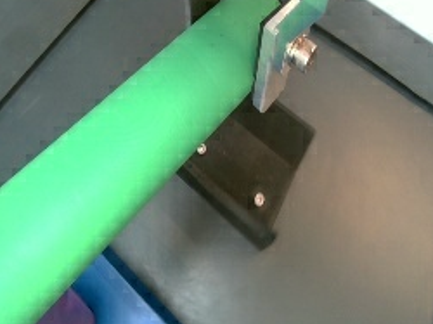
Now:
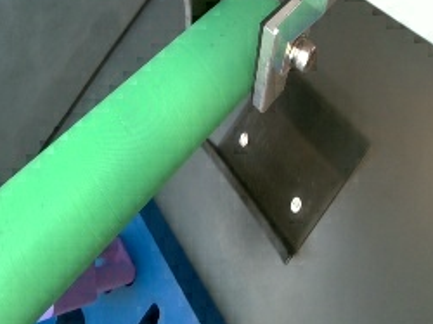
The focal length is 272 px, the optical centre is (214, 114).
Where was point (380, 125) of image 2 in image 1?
[314, 122]
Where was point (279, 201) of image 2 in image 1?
[244, 200]
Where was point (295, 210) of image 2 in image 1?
[259, 204]
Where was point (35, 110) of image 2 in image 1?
out of view
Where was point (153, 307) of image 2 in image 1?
out of view
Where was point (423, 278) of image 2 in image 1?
[362, 235]
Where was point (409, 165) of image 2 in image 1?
[339, 149]
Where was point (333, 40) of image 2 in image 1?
hidden
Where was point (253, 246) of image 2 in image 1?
[222, 254]
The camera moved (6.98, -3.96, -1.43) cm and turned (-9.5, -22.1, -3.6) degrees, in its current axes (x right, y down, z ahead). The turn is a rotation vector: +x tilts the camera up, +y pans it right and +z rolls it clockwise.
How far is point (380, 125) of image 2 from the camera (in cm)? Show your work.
Match in image 1: (314, 122)
Lens distortion: small
Corrected for the turn = (314, 122) rotated by (9.5, 22.1, 3.6) degrees = (464, 84)
Disparity in x = 464 - 380 = 84 px
Pixels from centre = 464 - 214 = 250 px
Depth = (focal length * move right - pixels from centre * move ahead) / disparity = (272 * 6.98 - 250 * (-1.43)) / 84 = (1898.56 - (-357.5)) / 84 = 2256.06 / 84 = 26.9 cm
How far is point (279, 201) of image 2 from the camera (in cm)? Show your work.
Match in image 1: (244, 200)
Lens distortion: small, but non-square pixels can throw off triangulation
Depth ≈ 28.3 cm
